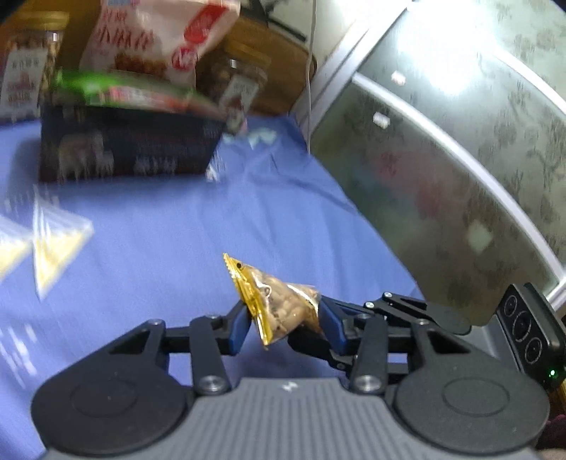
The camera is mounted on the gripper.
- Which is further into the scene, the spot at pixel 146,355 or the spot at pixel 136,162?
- the spot at pixel 136,162
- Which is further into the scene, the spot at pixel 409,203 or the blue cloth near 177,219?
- the spot at pixel 409,203
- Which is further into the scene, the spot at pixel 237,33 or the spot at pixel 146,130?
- the spot at pixel 237,33
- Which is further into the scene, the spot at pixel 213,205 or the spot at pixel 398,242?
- the spot at pixel 398,242
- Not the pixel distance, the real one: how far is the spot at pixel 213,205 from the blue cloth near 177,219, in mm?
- 53 millimetres
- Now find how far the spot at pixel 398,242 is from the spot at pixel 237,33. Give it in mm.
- 567 millimetres
